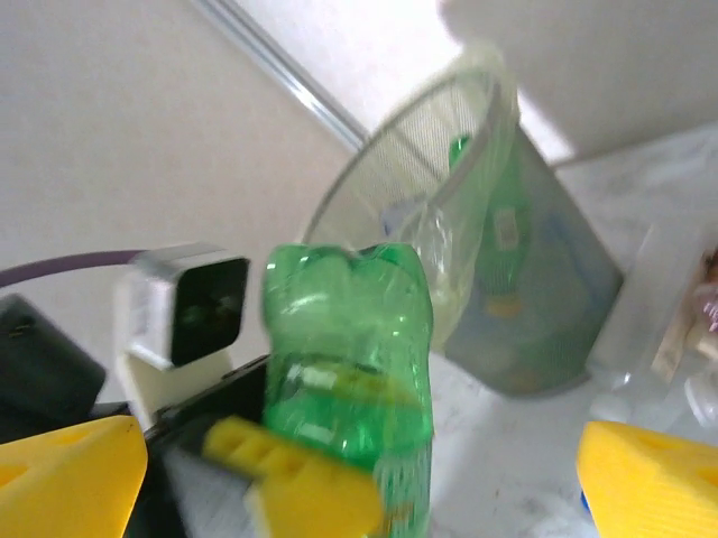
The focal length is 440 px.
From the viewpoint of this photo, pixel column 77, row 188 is 63.7 centimeters away.
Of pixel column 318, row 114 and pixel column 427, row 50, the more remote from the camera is pixel column 318, row 114.
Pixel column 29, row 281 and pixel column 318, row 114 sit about 56.5 centimeters from each other.
